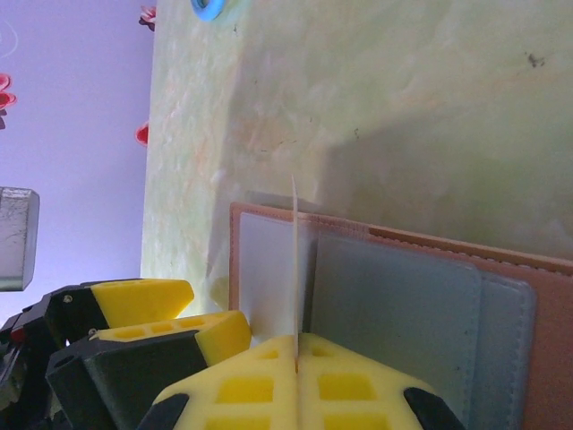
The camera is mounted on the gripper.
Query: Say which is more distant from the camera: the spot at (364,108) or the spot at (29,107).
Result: The spot at (29,107) lies farther out.
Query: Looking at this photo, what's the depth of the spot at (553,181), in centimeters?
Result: That's 6.7 cm.
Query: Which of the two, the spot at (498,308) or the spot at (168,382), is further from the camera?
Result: The spot at (168,382).
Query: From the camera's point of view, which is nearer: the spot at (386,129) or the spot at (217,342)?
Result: Should be the spot at (386,129).
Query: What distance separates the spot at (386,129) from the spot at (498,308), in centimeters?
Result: It's about 5.7 cm.
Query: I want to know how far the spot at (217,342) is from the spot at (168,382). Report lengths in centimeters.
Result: 2.2 cm
